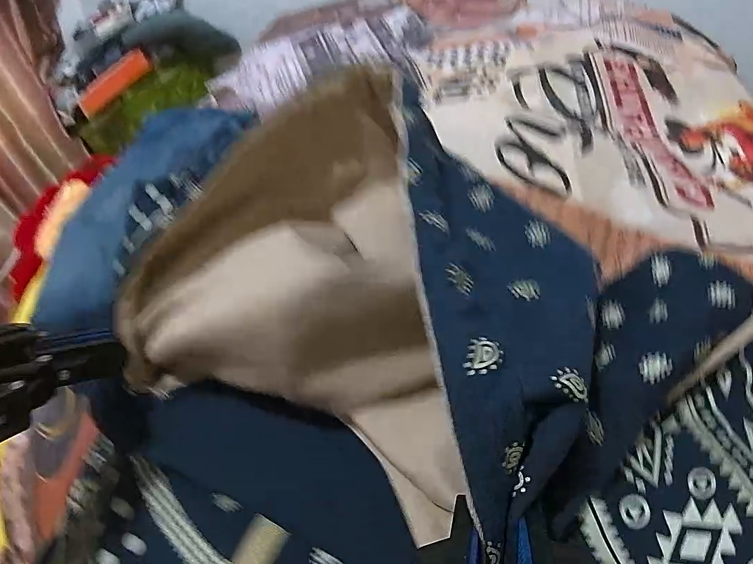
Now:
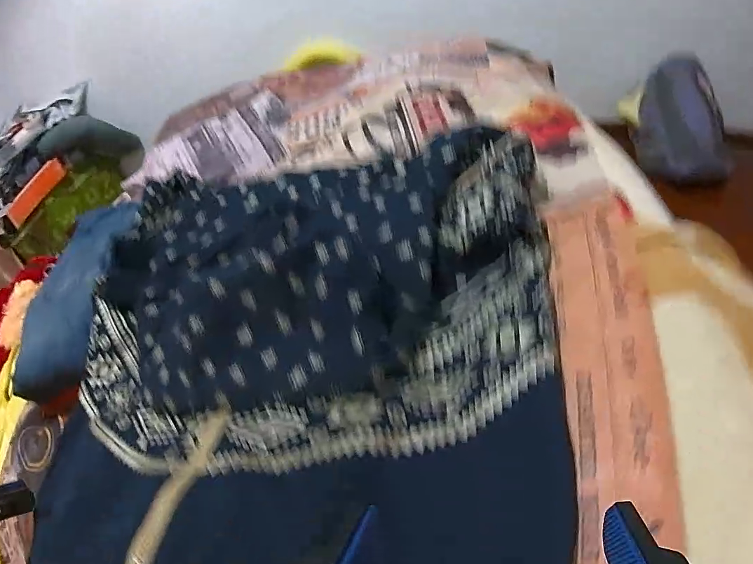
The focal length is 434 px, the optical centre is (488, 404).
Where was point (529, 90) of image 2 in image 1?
[734, 89]
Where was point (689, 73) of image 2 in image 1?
out of view
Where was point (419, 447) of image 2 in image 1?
out of view
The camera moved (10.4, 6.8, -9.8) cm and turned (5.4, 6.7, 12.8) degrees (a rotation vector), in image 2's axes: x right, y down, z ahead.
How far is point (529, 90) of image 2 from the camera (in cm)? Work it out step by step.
Same point in image 1: (734, 89)
Lens distortion: too large to triangulate
Estimated depth ≈ 50.9 cm
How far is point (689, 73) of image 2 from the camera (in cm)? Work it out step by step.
Same point in image 1: out of view, so can't triangulate
Estimated depth ≈ 97.3 cm
